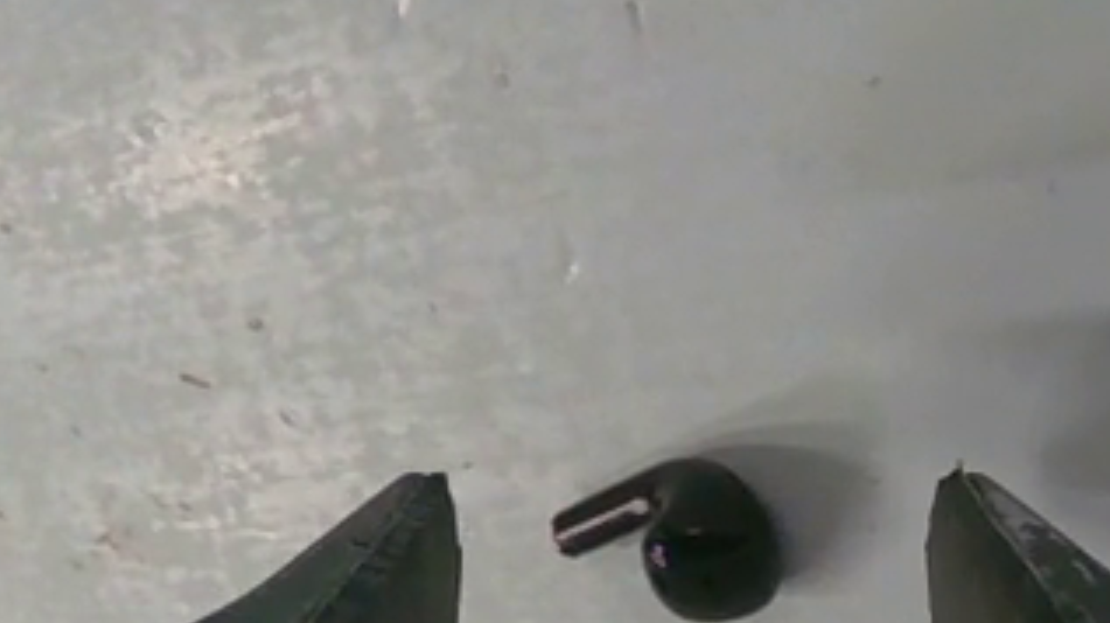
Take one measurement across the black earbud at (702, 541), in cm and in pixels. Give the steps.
Physical size ≈ 2.4 cm
Opposite edges: (606, 490), (779, 582)
Apparent size = √((779 − 606)² + (582 − 490)²) = 196 px
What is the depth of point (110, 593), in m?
0.241
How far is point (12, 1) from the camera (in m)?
0.213
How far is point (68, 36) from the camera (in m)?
0.208
